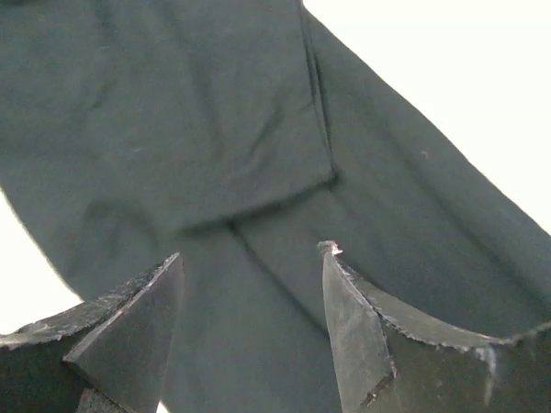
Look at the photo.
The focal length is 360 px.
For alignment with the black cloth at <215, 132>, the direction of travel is left.
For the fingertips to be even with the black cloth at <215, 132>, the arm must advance 5in.
